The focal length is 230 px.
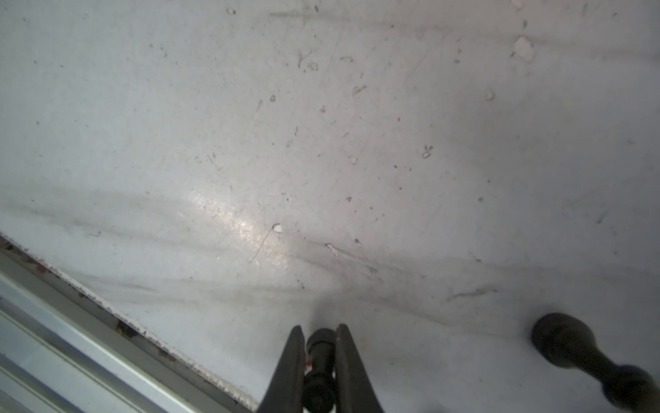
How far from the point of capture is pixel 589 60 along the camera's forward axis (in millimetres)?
85

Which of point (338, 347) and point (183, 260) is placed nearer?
point (338, 347)

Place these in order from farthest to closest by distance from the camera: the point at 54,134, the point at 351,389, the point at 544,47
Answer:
the point at 54,134 → the point at 544,47 → the point at 351,389

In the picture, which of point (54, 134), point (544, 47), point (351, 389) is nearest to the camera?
point (351, 389)

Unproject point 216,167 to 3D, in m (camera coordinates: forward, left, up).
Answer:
(0.102, 0.046, 0.016)

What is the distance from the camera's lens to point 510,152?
0.090 metres

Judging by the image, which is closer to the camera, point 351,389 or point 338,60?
point 351,389

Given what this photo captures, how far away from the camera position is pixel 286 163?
0.099 metres

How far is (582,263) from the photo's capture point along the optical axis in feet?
0.301

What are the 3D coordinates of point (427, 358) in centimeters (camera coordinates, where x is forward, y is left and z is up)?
(10.2, -4.7, -6.3)

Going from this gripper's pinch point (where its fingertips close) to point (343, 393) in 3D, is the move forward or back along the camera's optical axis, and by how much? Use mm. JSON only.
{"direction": "back", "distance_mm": 31}

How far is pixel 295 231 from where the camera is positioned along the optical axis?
0.102 metres

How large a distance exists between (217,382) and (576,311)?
0.528ft

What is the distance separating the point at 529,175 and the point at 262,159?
10.8 cm

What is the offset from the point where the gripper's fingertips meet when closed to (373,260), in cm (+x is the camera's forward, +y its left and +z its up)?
(0.4, -2.2, 2.9)

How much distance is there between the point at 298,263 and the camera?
10.3cm

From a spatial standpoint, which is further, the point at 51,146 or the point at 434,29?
the point at 51,146

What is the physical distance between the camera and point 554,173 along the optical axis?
3.52 inches

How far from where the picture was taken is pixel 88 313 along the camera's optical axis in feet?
0.400

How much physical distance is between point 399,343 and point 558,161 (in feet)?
0.306

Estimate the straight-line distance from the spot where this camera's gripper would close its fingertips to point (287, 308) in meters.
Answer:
0.020

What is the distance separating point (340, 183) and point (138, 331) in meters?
0.120

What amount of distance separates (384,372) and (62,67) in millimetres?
195

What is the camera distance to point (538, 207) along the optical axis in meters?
0.091

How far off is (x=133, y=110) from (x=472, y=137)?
14.5 cm

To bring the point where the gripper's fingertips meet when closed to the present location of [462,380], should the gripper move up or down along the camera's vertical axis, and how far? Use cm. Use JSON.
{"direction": "down", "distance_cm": 2.1}

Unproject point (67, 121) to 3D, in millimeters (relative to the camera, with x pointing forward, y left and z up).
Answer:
(107, 117, 37)
